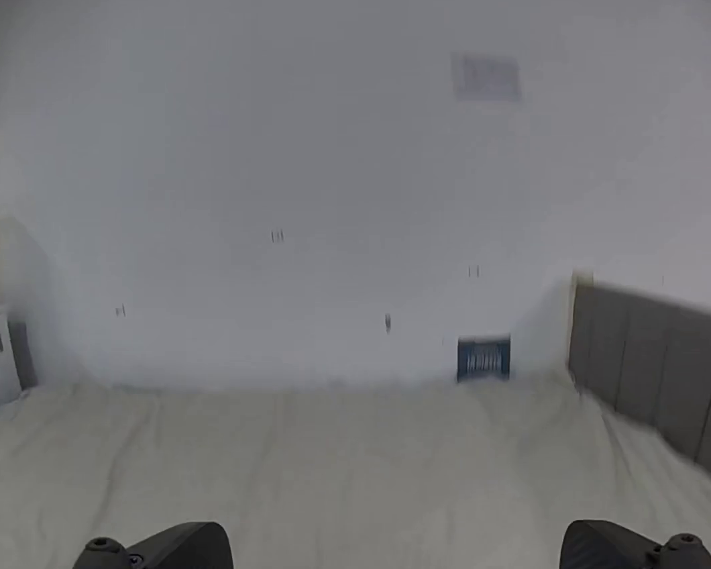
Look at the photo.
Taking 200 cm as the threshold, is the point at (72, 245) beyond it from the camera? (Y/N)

N.

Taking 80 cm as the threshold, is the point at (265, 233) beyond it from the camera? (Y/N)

Y.

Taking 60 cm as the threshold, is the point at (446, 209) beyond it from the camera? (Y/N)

Y.

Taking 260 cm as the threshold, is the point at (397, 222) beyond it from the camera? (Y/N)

N.

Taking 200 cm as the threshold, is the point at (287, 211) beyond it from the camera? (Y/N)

N.

